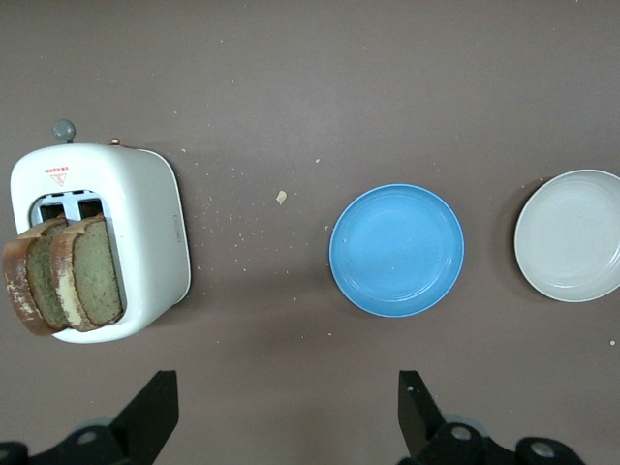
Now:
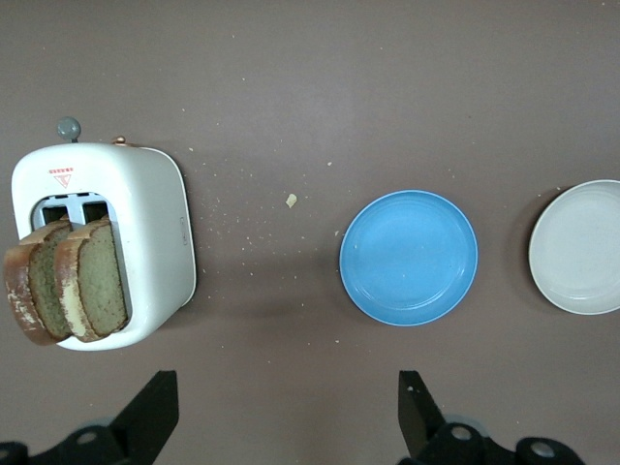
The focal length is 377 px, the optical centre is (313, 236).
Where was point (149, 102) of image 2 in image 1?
[142, 105]
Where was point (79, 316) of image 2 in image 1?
[75, 305]
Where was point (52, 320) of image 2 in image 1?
[50, 311]
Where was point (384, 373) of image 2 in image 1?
[377, 365]
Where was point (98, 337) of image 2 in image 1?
[93, 327]
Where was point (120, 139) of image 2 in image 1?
[115, 142]
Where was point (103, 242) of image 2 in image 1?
[97, 237]
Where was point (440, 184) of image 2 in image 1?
[425, 178]
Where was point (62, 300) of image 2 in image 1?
[58, 290]
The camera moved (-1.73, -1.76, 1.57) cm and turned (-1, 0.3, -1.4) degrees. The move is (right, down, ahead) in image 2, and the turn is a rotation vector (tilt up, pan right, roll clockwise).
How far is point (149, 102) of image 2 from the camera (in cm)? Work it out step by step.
Match in image 1: (142, 105)
Lens distortion: small
With the camera's turn undone = (142, 105) rotated by (1, -0.3, 1.4) degrees = (142, 93)
Disparity in y = 93 - 102 = -9 px, too small to triangulate
Estimated depth ≈ 51.8 cm
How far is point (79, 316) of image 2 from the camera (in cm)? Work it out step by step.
Match in image 1: (75, 305)
Lens distortion: small
With the camera's turn undone = (75, 305) rotated by (1, -0.3, 1.4) degrees = (71, 293)
Disparity in y = 293 - 316 = -23 px
Pixels from centre = 293 - 236 = 57 px
Depth = (focal length · move down - pixels from centre · move ahead) / disparity = (377 · (-1.76) - 57 · 1.57) / (-23) = (-663.52 - 89.49) / (-23) = -753.01 / (-23) = 32.7 cm
